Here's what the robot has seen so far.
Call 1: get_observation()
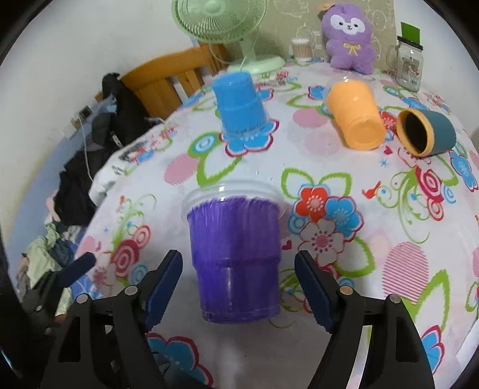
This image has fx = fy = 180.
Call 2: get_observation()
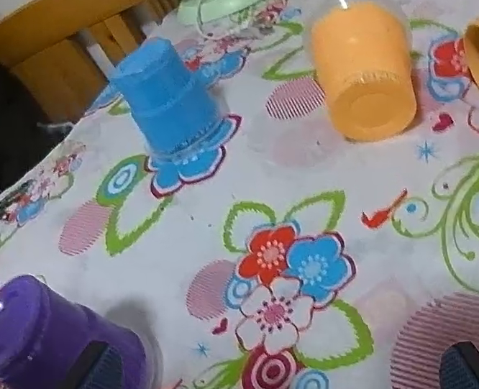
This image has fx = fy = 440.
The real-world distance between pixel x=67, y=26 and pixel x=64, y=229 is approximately 0.631 m.
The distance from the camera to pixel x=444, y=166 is 0.233 m.
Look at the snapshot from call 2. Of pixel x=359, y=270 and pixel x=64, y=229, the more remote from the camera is pixel x=64, y=229.
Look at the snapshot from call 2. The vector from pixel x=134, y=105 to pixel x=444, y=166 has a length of 0.228 m.
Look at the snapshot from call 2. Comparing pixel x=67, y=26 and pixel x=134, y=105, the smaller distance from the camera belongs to pixel x=134, y=105.
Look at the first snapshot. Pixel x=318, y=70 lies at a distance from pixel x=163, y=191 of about 0.456 m.
